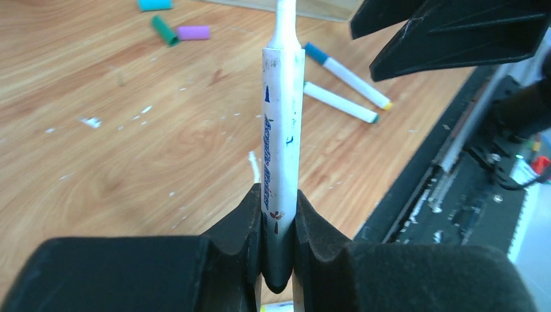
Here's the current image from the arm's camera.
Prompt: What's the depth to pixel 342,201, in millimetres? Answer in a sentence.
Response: The distance from the camera to pixel 342,201 is 271 mm.

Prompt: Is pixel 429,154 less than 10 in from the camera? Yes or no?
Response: No

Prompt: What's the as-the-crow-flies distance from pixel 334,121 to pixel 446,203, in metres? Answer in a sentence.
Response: As the crow flies, pixel 334,121 to pixel 446,203 is 0.156 m.

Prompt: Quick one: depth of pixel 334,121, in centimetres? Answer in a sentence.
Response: In this image, the depth of pixel 334,121 is roughly 30.4 cm.

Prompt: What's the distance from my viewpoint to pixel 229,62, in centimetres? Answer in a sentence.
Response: In camera coordinates, pixel 229,62 has a depth of 28.7 cm.

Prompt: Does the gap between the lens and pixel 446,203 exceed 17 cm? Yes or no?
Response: Yes

